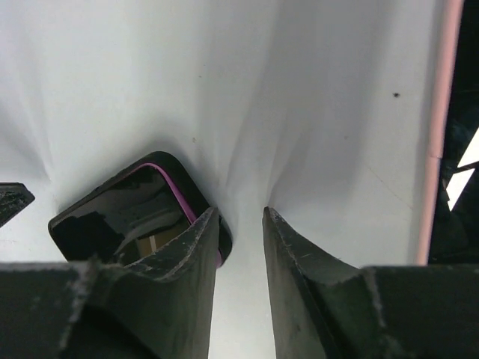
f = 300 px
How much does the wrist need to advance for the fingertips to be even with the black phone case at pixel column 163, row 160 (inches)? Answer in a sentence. Looking down the gripper's axis, the fingertips are behind the black phone case at pixel column 163, row 160 by 1.1 inches.
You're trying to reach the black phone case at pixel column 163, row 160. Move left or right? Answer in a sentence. Relative to the gripper, the black phone case at pixel column 163, row 160 is on the left.
